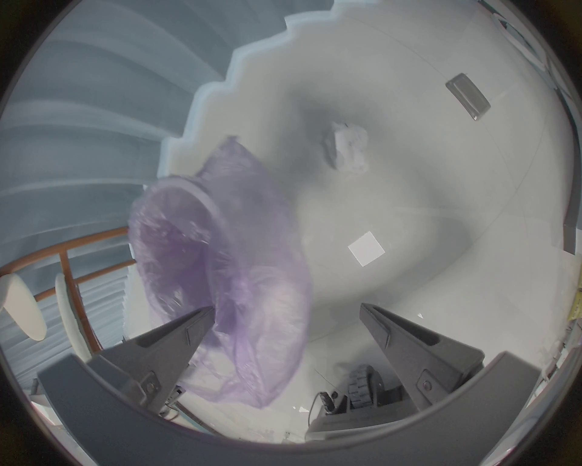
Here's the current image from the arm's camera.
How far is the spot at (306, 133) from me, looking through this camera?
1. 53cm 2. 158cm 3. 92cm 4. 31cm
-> 4.
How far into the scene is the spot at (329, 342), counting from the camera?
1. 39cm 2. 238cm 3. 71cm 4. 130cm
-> 1.
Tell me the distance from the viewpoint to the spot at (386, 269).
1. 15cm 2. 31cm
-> 2.
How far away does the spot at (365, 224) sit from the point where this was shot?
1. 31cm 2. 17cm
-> 1.
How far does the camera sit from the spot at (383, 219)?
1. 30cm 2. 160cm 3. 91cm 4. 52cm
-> 1.
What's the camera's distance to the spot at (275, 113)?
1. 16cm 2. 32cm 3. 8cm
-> 2.
